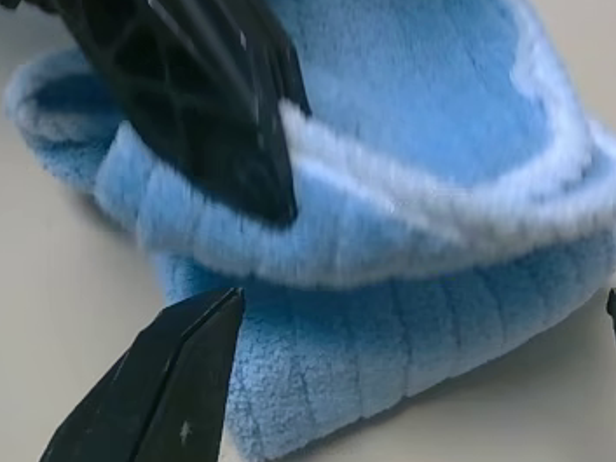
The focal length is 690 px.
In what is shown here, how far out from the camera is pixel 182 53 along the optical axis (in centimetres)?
12.1

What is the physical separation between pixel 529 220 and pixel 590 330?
74 millimetres

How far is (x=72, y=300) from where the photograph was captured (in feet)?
0.598

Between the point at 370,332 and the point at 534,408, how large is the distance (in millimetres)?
52

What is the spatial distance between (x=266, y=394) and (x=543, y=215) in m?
0.071

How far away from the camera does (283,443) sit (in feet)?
0.516

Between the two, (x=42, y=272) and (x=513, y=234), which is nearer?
(x=513, y=234)

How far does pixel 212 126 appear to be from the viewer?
12.5 cm

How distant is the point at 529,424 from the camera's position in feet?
0.554

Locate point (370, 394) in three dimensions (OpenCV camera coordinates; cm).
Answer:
(1.5, 3.8, 15.8)

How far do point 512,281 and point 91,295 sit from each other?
0.352ft

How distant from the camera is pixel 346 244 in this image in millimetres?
129

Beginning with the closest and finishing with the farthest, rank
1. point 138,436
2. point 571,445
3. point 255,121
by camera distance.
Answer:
point 138,436 → point 255,121 → point 571,445

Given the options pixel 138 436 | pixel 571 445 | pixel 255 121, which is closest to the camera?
pixel 138 436

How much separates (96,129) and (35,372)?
63 mm

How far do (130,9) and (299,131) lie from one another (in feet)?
0.120

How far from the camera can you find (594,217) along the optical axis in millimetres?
133

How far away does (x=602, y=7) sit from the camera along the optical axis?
27.6 cm

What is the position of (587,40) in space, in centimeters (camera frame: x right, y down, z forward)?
(10.8, -7.3, 26.2)

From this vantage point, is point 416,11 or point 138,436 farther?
point 416,11

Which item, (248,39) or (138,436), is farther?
(248,39)

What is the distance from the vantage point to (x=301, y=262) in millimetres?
133

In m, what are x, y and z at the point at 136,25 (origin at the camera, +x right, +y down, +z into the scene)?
(-0.030, -0.036, 0.125)
